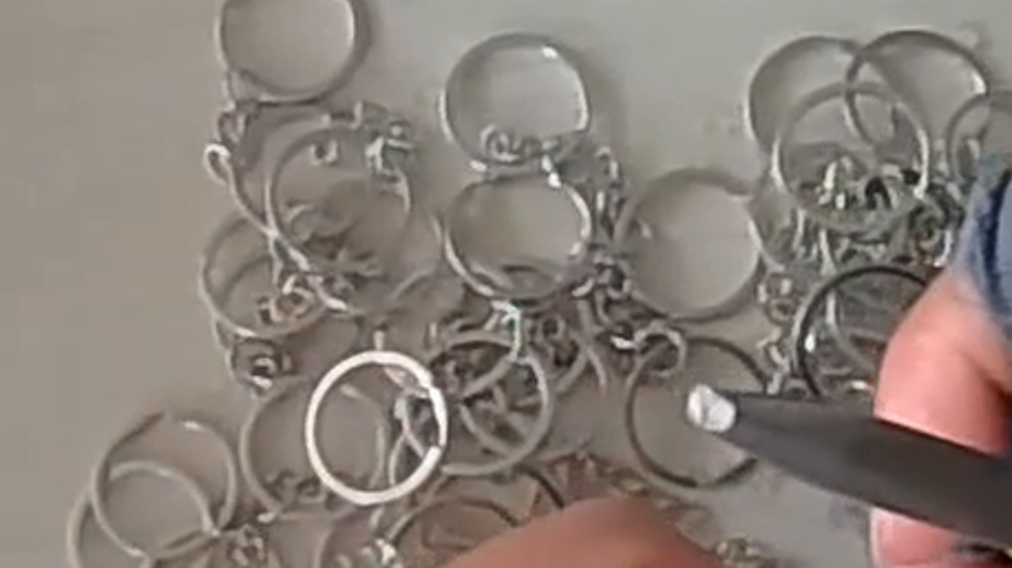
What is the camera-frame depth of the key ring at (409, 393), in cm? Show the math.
Edges: (373, 347), (373, 513)
Real span parallel to the image plane ≈ 2.7 cm
Apparent span = 513 - 347 = 166 px
Focal length ≈ 1630 px
Depth = focal length × real span / apparent span = 1630 × 2.7 / 166 = 26.5 cm
